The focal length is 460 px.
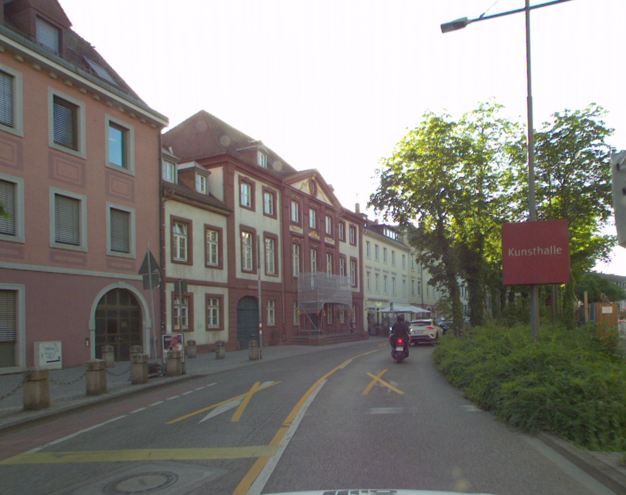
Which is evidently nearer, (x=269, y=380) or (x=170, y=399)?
(x=170, y=399)

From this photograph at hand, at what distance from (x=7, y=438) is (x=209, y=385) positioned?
539cm

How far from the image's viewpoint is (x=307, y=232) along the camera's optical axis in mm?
34957

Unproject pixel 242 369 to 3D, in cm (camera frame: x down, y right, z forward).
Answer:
(424, -243, 1607)

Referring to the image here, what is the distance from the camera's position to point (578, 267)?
35.0m

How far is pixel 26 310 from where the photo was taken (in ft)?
54.9

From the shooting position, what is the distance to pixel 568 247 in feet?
32.4

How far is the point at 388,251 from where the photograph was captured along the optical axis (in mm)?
51512

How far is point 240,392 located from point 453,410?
503cm

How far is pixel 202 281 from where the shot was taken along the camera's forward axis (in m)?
25.0

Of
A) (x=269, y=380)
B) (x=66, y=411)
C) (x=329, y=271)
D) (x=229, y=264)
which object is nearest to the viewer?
(x=66, y=411)

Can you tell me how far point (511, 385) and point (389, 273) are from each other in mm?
45418

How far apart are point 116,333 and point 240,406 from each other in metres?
13.8

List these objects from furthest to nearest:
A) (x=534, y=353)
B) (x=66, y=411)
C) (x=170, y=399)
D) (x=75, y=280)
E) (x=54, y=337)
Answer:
(x=75, y=280) → (x=54, y=337) → (x=170, y=399) → (x=66, y=411) → (x=534, y=353)

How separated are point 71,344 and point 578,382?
17.7 meters

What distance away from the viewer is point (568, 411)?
529 cm

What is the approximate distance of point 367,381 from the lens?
1071cm

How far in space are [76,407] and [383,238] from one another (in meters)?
42.4

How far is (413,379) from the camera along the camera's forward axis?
11.0 meters

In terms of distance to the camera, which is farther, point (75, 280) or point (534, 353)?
point (75, 280)

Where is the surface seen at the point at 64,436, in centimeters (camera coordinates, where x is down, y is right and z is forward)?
(267, -352, 662)

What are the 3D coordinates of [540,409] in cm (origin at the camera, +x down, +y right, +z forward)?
(203, 294, 549)

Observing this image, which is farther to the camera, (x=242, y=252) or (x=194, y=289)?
(x=242, y=252)
